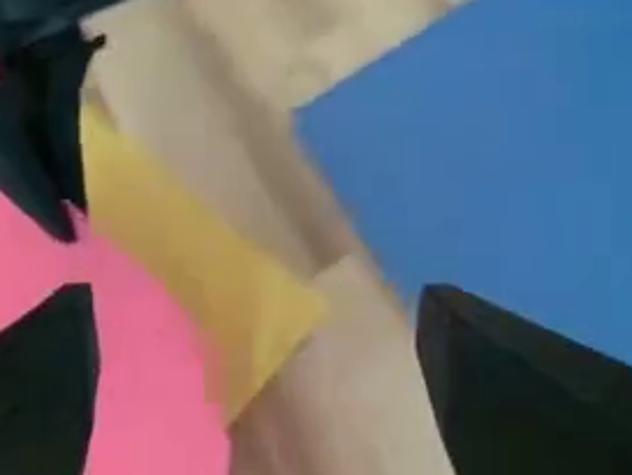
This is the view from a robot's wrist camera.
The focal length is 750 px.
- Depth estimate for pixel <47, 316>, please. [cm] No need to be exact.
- 9 cm
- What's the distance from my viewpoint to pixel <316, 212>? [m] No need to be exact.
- 0.44 m
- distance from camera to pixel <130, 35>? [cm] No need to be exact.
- 52 cm
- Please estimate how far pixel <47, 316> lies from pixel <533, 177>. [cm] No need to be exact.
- 36 cm
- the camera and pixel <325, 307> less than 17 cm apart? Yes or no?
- no
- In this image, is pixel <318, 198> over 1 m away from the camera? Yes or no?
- no
